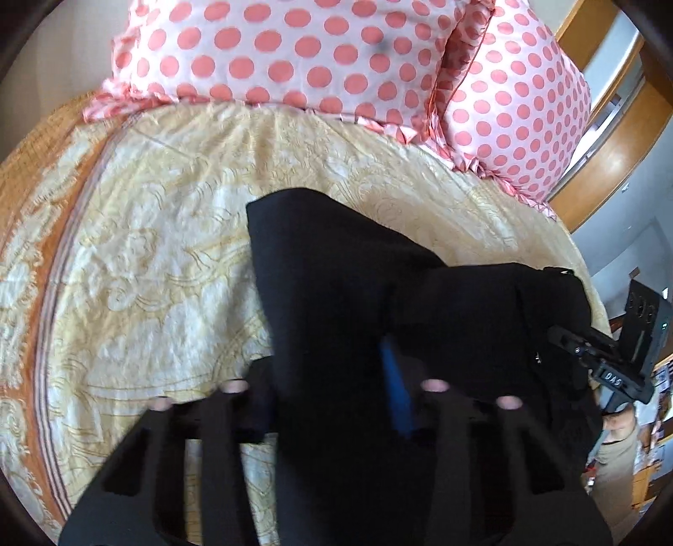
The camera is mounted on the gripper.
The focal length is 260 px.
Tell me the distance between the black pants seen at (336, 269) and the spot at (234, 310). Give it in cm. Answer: 5.9
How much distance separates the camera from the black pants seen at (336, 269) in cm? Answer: 11.7
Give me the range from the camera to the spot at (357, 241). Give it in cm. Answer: 13.2
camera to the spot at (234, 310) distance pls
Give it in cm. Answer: 12.7
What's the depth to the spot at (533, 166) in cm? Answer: 35.8
